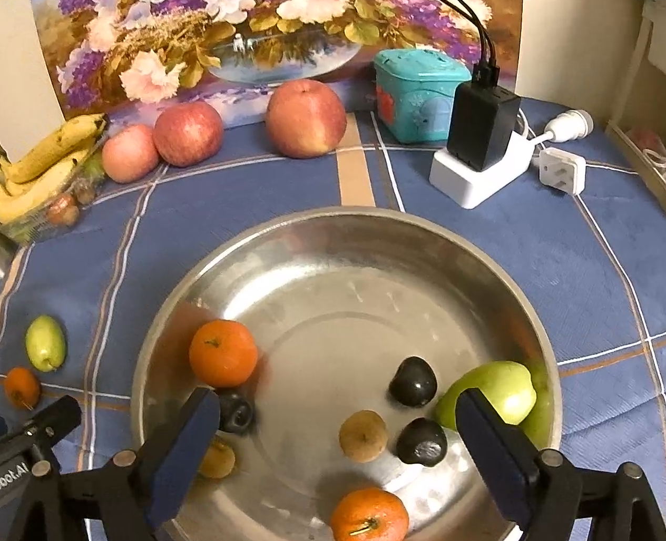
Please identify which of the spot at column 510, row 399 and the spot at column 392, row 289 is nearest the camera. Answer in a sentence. In the depth comparison of the spot at column 510, row 399 and the spot at column 392, row 289, the closer one is the spot at column 510, row 399.
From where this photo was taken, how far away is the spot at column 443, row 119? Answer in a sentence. The estimated depth of the spot at column 443, row 119 from the camera is 0.282 m.
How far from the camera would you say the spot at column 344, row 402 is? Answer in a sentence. The spot at column 344, row 402 lies at roughly 0.170 m from the camera.
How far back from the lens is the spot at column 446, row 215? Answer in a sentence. The distance from the camera to the spot at column 446, row 215 comes out to 0.245 m.
